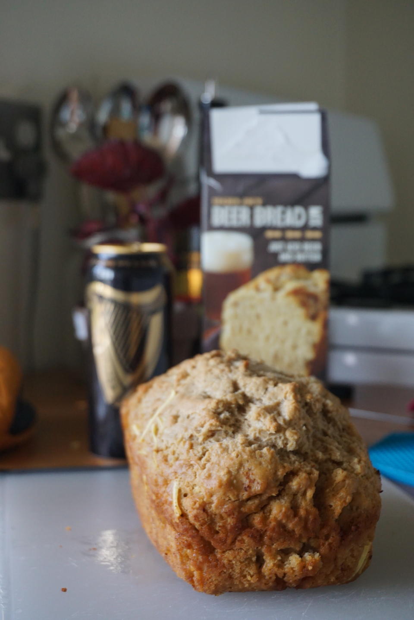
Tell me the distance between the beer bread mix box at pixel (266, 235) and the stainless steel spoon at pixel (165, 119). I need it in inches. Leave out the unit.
9.8
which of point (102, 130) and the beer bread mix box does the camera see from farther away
point (102, 130)
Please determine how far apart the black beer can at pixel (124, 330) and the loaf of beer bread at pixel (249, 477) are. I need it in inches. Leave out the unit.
8.4
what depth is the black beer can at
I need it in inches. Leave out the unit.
27.0
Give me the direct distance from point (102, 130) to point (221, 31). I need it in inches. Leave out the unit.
11.4
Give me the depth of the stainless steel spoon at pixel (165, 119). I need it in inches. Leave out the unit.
36.9
